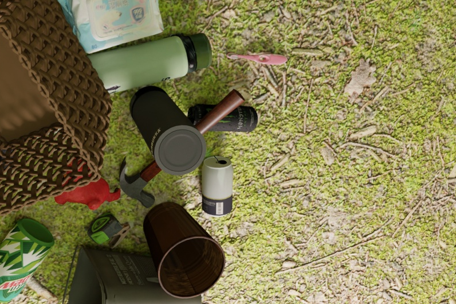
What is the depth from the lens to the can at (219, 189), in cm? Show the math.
Edge pixels: (217, 156), (217, 215)
Physical size across the line of sight ≈ 12.3 cm
Size in the image = 215 − 156 = 59 px
Focal length ≈ 530 px
Distance from the camera = focal length × physical size / size in the image = 530 × 12.3 / 59 = 110.5 cm
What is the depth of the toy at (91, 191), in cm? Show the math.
Edge pixels: (54, 200), (120, 191)
Physical size across the line of sight ≈ 12.5 cm
Size in the image = √((120 − 54)² + (200 − 191)²) = 67 px
Distance from the camera = focal length × physical size / size in the image = 530 × 12.5 / 67 = 98.9 cm
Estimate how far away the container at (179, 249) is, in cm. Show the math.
Edge pixels: (169, 201), (199, 295)
Physical size across the line of sight ≈ 19.4 cm
Size in the image = √((199 − 169)² + (295 − 201)²) = 99 px
Distance from the camera = focal length × physical size / size in the image = 530 × 19.4 / 99 = 103.9 cm
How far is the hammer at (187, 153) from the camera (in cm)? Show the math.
Edge pixels: (227, 94), (150, 206)
Physical size across the line of sight ≈ 26.0 cm
Size in the image = √((227 − 150)² + (206 − 94)²) = 136 px
Distance from the camera = focal length × physical size / size in the image = 530 × 26.0 / 136 = 101.3 cm
